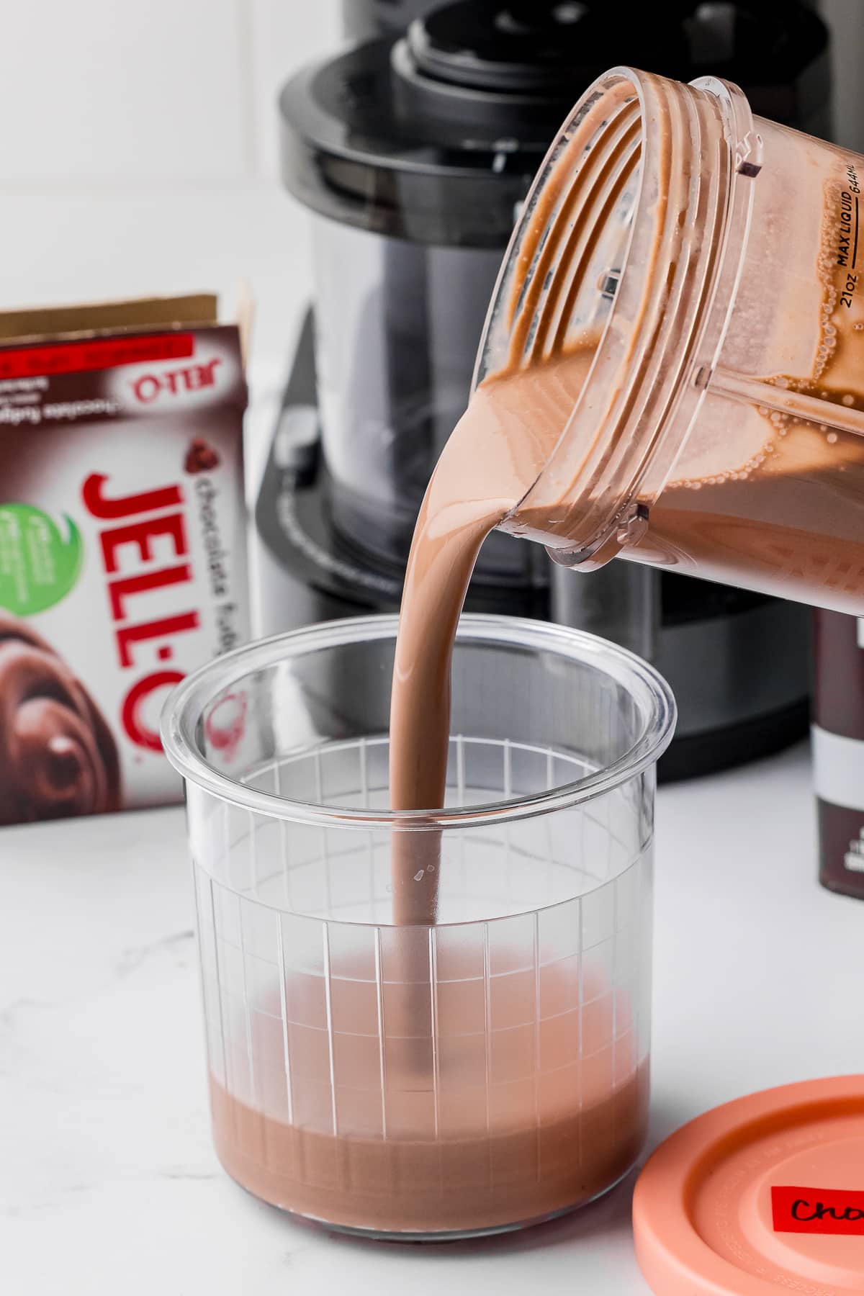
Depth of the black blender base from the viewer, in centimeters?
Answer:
72.7 centimeters
